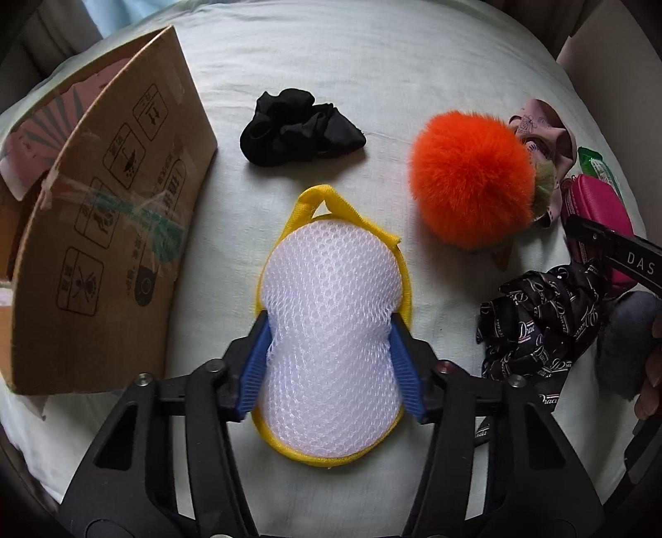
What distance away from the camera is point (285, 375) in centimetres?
8.9

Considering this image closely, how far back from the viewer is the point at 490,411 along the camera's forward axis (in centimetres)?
6.1

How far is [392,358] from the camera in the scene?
3.78 inches

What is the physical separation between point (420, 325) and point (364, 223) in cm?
5.8

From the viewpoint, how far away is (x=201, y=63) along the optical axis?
18.5 cm

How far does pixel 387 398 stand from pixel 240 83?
0.775ft

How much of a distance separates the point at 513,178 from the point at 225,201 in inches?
6.26

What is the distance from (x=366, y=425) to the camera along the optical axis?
0.264 ft

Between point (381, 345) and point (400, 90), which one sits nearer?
point (381, 345)

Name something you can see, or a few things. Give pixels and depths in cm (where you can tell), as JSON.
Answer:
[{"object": "pale bedsheet", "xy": [372, 75], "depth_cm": 17.4}, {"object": "white mesh sponge", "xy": [331, 331]}]

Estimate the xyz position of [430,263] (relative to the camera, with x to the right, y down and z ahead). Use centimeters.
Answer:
(5.3, 0.5, 12.8)

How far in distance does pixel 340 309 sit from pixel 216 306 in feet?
0.22

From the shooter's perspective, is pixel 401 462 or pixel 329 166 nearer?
pixel 401 462

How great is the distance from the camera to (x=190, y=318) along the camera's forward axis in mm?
119

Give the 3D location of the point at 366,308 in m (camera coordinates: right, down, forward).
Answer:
(0.015, 0.022, 0.103)

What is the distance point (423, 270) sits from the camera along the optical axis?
5.01 inches

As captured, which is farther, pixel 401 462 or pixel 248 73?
pixel 248 73

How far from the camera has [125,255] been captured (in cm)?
8.9
